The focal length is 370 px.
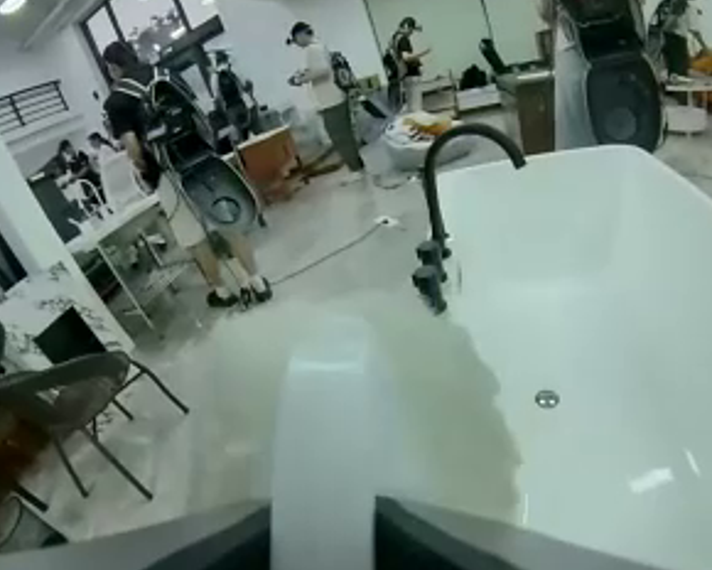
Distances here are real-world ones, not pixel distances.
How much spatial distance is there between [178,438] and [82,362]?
1.930 feet

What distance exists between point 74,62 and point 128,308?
8123 mm

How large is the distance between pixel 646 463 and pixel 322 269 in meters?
1.926

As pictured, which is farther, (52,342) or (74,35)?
(74,35)

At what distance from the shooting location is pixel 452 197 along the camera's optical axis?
1345 millimetres

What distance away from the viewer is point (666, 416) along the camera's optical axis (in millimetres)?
746

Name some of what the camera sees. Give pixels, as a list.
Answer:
- black spout (438,197)
- flat white handle (327,524)

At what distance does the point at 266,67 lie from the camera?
18.288 ft

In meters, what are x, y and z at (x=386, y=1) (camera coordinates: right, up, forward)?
(0.516, 4.365, 5.037)

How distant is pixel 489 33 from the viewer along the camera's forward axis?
4.919 metres

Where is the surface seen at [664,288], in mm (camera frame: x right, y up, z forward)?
(870, 7, 891)

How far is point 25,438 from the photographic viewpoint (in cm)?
147.9

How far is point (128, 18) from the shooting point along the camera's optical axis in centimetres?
581.6

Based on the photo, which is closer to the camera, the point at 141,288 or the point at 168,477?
the point at 168,477

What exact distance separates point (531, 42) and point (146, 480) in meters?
6.524

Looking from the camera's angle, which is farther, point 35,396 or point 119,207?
point 119,207

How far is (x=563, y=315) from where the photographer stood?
116.4 centimetres

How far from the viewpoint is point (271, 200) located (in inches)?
165.62
